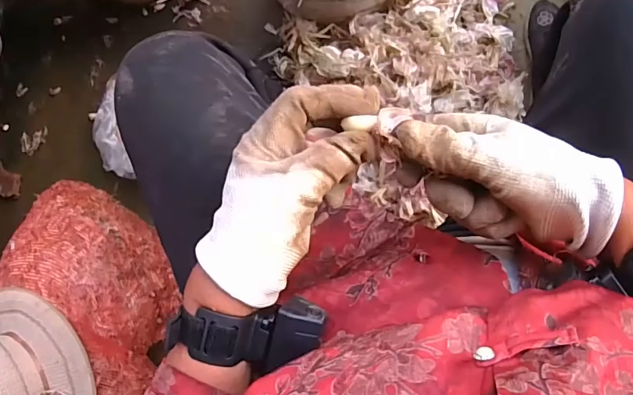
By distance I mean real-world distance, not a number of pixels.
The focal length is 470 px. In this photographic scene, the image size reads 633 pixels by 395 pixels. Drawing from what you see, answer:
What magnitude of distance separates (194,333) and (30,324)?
0.53 m

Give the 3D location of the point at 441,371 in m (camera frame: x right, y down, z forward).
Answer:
(0.058, 0.080, 0.202)

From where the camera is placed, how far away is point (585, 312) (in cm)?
20.3

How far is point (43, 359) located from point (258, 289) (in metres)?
0.54

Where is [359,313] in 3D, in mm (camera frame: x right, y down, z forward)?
(30, 80, 316)

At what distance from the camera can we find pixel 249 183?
277mm

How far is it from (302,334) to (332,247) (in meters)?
0.10

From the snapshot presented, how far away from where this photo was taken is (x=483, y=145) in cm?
25.0

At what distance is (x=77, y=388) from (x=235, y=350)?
50.3 centimetres

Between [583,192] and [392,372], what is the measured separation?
0.15 metres

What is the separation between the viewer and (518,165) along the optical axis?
0.24 meters

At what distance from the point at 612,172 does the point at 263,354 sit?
0.25 metres

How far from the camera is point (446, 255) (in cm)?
32.4

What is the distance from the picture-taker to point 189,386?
0.921 ft

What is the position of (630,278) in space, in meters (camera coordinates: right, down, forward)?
(0.189, 0.041, 0.232)

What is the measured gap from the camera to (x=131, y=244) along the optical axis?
0.74 m

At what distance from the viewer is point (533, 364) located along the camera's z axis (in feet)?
0.58

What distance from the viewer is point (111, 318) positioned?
69.5 cm
